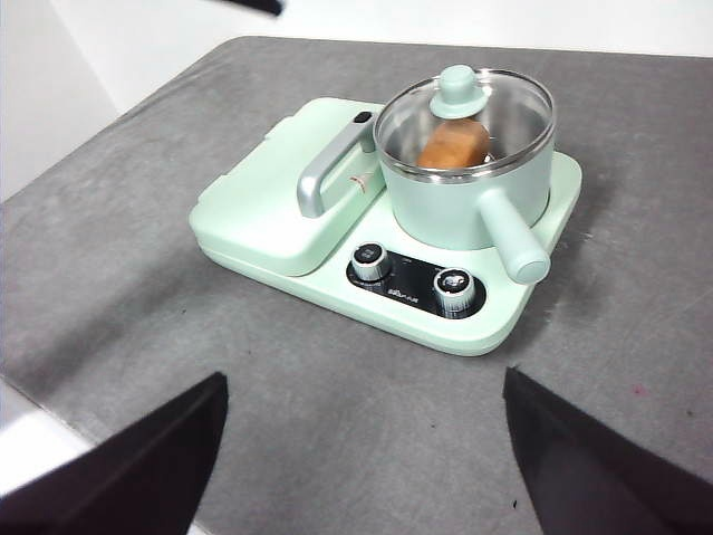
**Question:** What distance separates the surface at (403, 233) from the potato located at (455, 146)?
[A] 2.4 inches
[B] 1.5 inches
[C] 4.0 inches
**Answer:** [C] 4.0 inches

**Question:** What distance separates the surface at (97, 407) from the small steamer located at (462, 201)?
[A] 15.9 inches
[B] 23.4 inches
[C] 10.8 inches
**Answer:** [A] 15.9 inches

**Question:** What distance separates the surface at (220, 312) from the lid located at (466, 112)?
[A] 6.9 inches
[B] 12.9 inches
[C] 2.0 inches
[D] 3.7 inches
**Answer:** [B] 12.9 inches

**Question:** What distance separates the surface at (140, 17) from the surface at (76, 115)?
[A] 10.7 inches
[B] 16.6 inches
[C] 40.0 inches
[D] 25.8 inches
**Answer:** [B] 16.6 inches

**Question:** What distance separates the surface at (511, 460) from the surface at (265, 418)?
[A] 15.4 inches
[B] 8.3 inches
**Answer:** [B] 8.3 inches

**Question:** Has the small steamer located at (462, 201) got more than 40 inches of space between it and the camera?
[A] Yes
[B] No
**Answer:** [B] No

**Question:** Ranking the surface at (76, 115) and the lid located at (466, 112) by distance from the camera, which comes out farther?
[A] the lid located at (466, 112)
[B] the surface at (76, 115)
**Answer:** [B] the surface at (76, 115)

